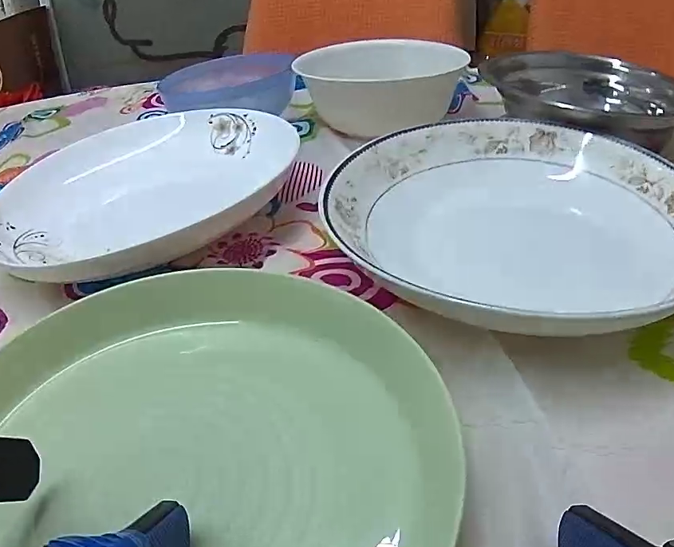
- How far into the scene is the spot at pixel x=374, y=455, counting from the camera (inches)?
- Around 6.8 inches.
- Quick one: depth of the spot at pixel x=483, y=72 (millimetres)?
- About 352 millimetres from the camera.
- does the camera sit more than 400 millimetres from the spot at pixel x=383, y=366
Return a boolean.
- False
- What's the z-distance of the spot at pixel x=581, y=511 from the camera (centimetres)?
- It's roughly 11.4 centimetres from the lens.
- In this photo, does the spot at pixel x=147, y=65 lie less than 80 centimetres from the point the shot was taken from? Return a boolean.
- False
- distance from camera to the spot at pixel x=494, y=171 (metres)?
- About 0.308 metres.
